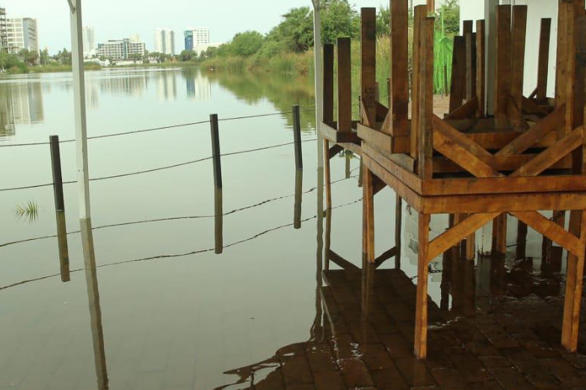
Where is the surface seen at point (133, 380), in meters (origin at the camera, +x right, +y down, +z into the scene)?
(-1.04, 1.19, 3.72)

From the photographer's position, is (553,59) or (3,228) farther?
(553,59)

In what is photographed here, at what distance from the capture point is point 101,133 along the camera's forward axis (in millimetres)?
20401

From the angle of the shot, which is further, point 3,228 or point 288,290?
point 3,228

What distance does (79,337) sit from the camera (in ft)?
14.4

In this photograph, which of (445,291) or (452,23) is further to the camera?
(452,23)

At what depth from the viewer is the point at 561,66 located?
371 cm

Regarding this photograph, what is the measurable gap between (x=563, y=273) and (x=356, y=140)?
235 centimetres

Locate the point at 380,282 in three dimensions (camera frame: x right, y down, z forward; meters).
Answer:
(0.79, 0.80, 5.54)

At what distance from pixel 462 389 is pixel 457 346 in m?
0.59

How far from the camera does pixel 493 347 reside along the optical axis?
4113 millimetres

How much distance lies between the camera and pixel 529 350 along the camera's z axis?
4047mm

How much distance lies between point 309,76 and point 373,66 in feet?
99.4

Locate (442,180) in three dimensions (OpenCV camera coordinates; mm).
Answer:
(912, -97, 3685)

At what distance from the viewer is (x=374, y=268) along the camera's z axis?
19.4 ft

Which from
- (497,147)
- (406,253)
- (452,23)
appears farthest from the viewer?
(452,23)

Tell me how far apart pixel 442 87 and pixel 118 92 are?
2653 centimetres

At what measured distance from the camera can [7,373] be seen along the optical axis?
3.82 meters

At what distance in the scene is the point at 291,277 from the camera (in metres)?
5.74

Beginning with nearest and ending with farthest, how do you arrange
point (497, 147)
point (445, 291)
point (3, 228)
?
point (497, 147)
point (445, 291)
point (3, 228)

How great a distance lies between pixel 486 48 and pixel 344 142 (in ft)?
6.20

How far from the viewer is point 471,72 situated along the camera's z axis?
7.80 meters

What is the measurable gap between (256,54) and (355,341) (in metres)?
60.3
